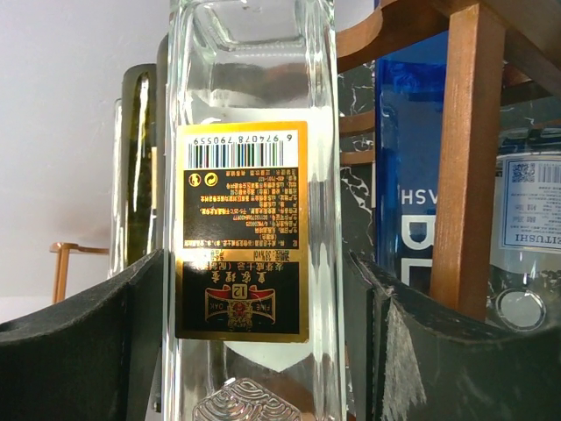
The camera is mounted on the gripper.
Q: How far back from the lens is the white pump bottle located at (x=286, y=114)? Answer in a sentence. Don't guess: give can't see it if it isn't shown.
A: can't see it
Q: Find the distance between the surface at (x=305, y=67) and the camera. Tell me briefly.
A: Around 5.7 inches.
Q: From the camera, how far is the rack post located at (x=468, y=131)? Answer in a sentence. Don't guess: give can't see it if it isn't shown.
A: It's 5.4 inches away.
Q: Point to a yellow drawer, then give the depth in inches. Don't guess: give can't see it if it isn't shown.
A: can't see it
